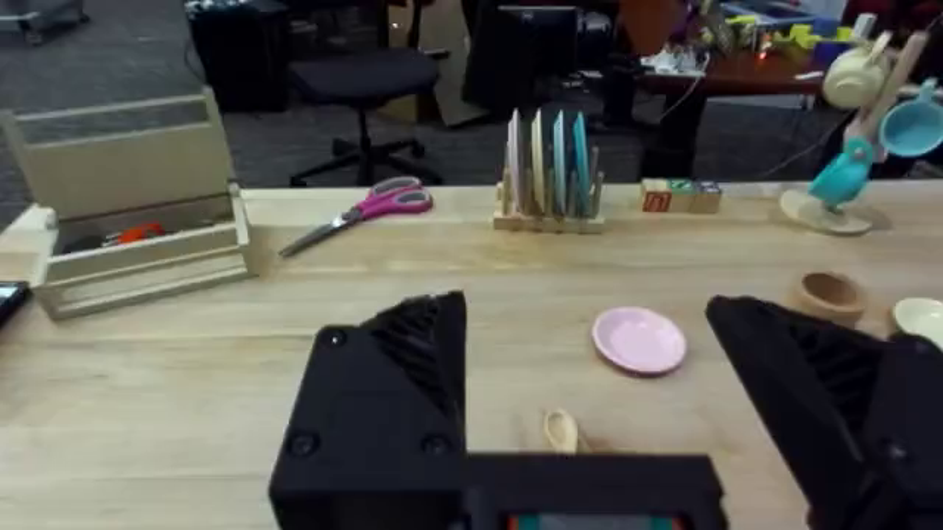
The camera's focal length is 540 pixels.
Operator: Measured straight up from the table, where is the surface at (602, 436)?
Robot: approx. 0.000 m
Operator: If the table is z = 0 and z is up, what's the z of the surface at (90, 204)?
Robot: approx. 0.055 m
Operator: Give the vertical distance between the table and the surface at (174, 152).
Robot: approx. 0.096 m
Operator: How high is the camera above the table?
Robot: approx. 0.348 m
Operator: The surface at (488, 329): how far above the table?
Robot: approx. 0.000 m
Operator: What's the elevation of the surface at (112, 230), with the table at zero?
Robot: approx. 0.025 m
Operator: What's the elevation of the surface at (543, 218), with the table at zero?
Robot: approx. 0.016 m
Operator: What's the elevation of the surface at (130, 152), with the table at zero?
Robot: approx. 0.102 m
